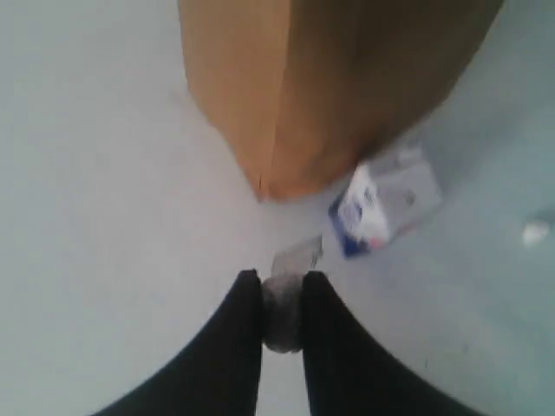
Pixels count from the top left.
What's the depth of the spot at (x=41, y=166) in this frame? About 35.8 centimeters.
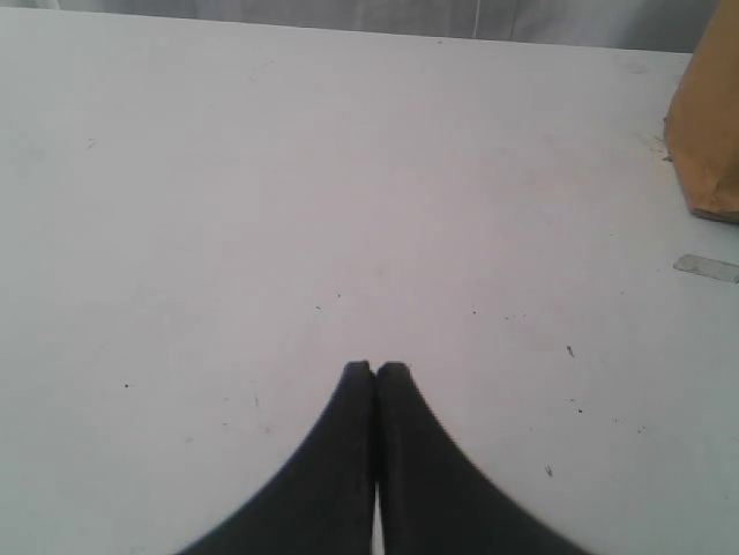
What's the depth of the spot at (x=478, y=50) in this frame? About 65.8 centimeters.
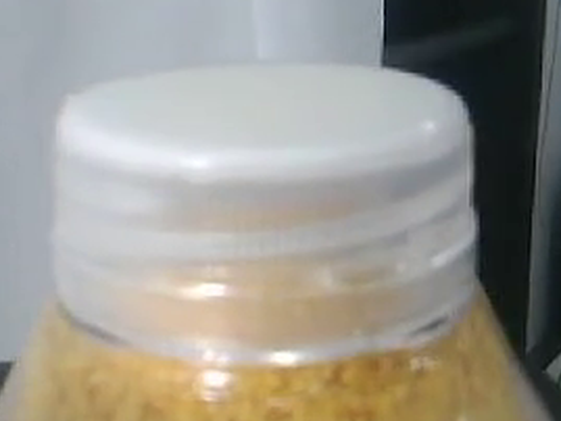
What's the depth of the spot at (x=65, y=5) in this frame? About 54.3 centimeters.
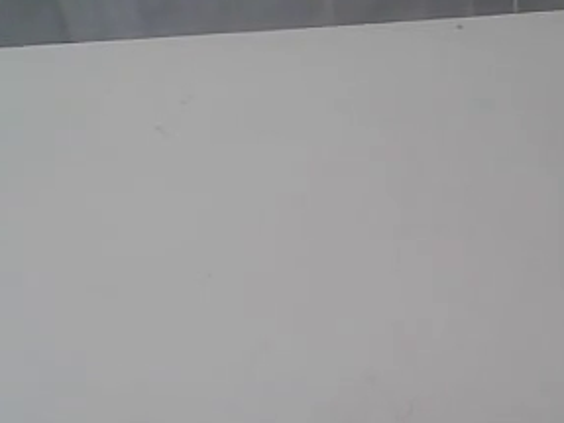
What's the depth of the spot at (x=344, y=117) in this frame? About 59.5 centimeters.
